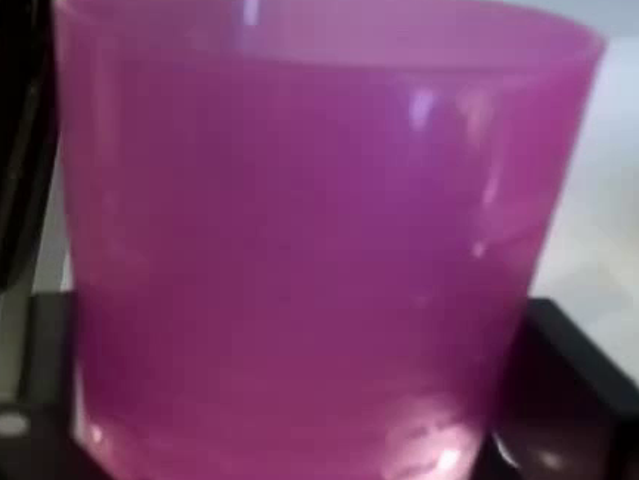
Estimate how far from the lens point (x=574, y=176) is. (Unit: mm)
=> 374 millimetres
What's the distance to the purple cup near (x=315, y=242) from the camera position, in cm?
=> 12.6 centimetres
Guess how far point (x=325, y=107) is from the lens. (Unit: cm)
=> 11.9 centimetres
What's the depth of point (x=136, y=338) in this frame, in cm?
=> 13.9 centimetres
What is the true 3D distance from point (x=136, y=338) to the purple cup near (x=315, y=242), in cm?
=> 2.9 centimetres
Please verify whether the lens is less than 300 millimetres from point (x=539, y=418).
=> yes
